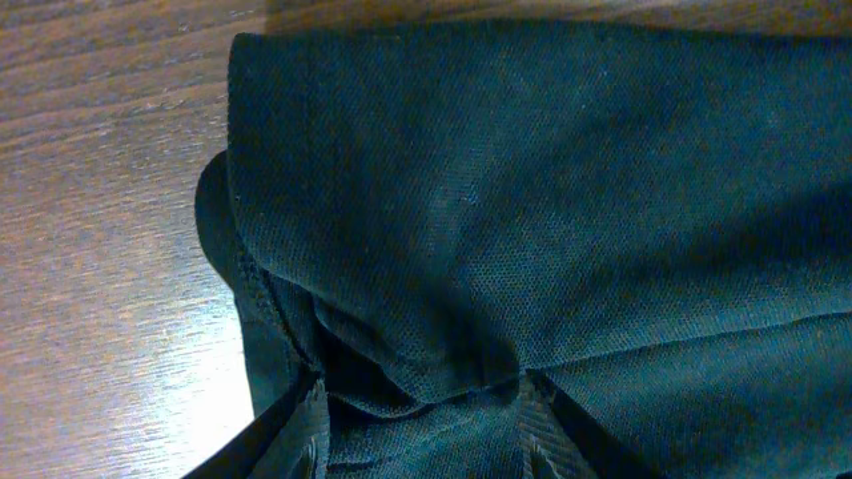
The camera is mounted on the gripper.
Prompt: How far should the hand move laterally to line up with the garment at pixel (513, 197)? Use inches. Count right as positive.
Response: 0.9

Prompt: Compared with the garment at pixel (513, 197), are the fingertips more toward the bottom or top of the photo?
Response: bottom

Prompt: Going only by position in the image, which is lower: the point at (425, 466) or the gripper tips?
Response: the point at (425, 466)

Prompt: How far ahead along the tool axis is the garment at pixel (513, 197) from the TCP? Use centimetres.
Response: 2.9

